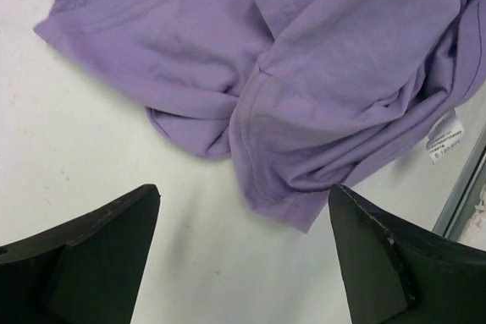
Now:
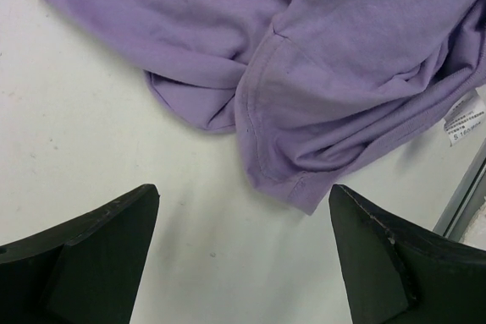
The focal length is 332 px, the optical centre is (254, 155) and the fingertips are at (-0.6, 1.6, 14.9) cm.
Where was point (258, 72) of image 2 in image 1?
[248, 106]
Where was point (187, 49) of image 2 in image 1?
[183, 85]
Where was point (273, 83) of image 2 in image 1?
[262, 116]
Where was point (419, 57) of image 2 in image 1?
[396, 84]
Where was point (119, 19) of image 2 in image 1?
[120, 59]
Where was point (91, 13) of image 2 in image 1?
[94, 55]
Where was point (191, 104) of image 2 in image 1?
[190, 134]
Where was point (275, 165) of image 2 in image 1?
[271, 187]
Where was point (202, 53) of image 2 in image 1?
[197, 88]
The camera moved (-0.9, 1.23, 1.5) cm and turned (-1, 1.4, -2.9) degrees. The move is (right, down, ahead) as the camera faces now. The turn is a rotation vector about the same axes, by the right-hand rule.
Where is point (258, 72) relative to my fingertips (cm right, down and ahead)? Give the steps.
Same point in image 1: (248, 106)
Lens distortion: small
With the camera's turn undone = (248, 106) rotated by (1, -1.4, 2.9) degrees = (242, 100)
Parallax in y = 100 − 72 = 28 px
Pixels from centre = 100 − 155 = -55 px
Depth = (focal length × move down − pixels from centre × move ahead) ÷ parallax = (332 × 1.23 − (-55) × 1.5) ÷ 28 = (408.36 − (-82.5)) ÷ 28 = 490.86 ÷ 28 = 17.5 cm
Right of the camera = (x − centre x) × depth ÷ focal length = (258 − 254) × 17.5 ÷ 332 = 0.2 cm
Down from the camera = (y − centre y) × depth ÷ focal length = (72 − 155) × 17.5 ÷ 332 = -4.4 cm
Offset = (right, down, depth) − fingertips = (0.2, -4.4, 17.5) − (-0.6, 1.6, 14.9) = (0.8, -6.0, 2.6) cm
Between the fingers? no
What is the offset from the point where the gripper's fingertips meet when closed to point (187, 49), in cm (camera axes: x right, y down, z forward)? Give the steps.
Same point in image 1: (183, 85)
Lens distortion: small
With the camera's turn undone = (183, 85) rotated by (1, -1.4, 2.9) degrees = (178, 75)
Parallax in y = 75 − 49 = 26 px
Pixels from centre = 75 − 155 = -80 px
Depth = (focal length × move down − pixels from centre × move ahead) ÷ parallax = (332 × 1.23 − (-80) × 1.5) ÷ 26 = (408.36 − (-120)) ÷ 26 = 528.36 ÷ 26 = 20.3 cm
Right of the camera = (x − centre x) × depth ÷ focal length = (187 − 254) × 20.3 ÷ 332 = -4.1 cm
Down from the camera = (y − centre y) × depth ÷ focal length = (49 − 155) × 20.3 ÷ 332 = -6.5 cm
Offset = (right, down, depth) − fingertips = (-4.1, -6.5, 20.3) − (-0.6, 1.6, 14.9) = (-3.5, -8.1, 5.4) cm
Between the fingers? no
